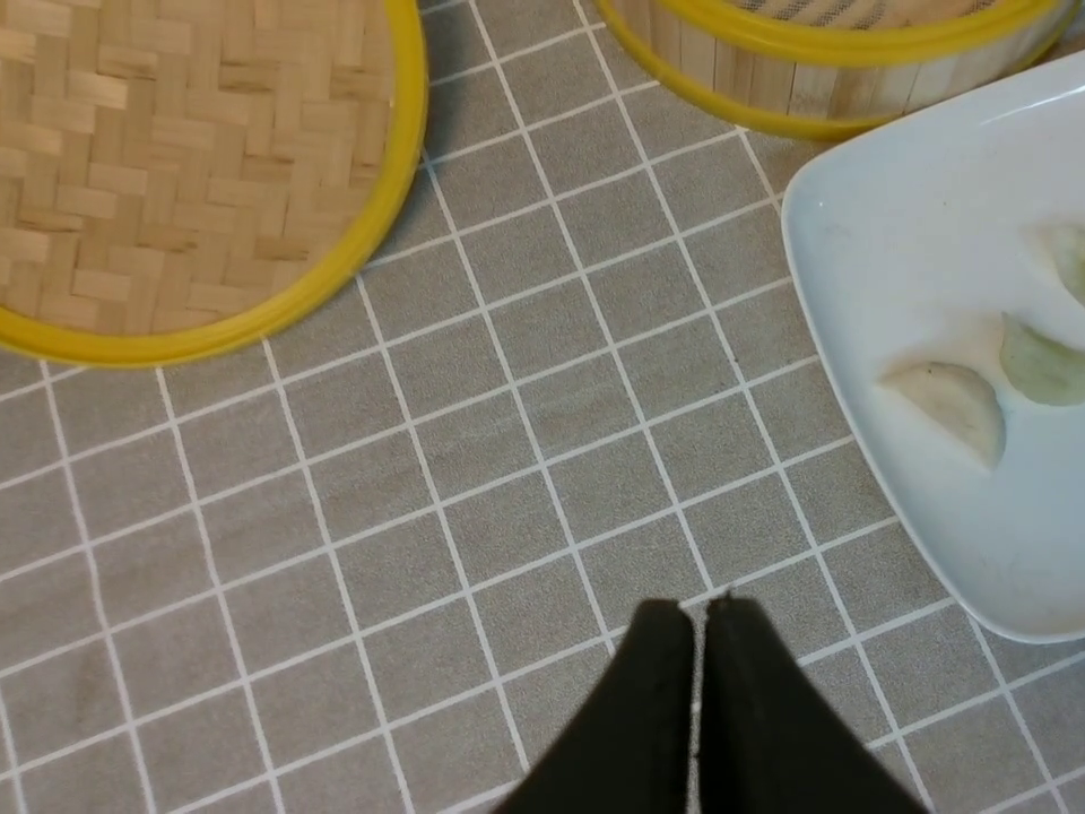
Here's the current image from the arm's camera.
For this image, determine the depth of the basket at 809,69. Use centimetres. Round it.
43 cm

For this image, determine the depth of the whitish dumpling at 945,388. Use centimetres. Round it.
43 cm

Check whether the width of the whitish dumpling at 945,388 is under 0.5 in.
no

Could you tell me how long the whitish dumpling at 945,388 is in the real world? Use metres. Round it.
0.05 m

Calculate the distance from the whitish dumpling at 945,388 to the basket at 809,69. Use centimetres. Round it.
15 cm

